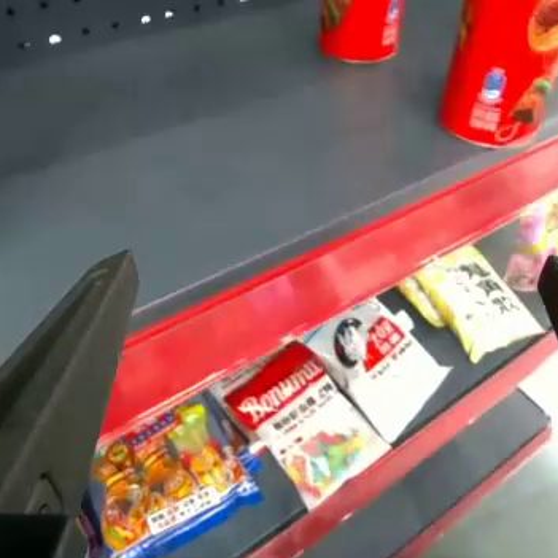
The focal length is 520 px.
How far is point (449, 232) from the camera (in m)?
0.302
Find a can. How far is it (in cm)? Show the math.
Position in the image: (514, 42)
Opposite edges: (454, 54), (554, 77)
Span in pixels = sqrt((554 - 454)**2 + (77 - 54)**2) = 103 px
Physical span ~ 6.0 cm
Depth = focal length * physical span / span in pixels = 520 * 6.0 / 103 = 30.3 cm
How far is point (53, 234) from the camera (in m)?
0.259
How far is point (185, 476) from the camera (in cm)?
56.7
